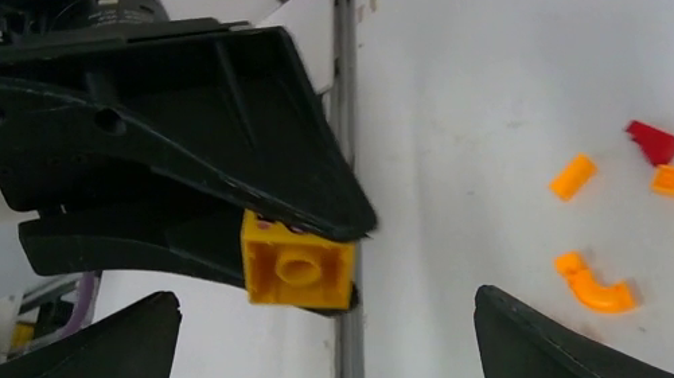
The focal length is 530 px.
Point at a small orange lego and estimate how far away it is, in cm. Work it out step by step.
Location: (579, 170)
Endpoints: (557, 195), (590, 159)
Apparent span = √((590 − 557)² + (195 − 159)²) = 49 px
Real span ≈ 3.2 cm
Distance = focal length × real span ÷ apparent span = 530 × 3.2 ÷ 49 = 34.6 cm
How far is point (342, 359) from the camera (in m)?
0.47
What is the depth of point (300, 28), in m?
0.69
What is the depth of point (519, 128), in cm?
41.8
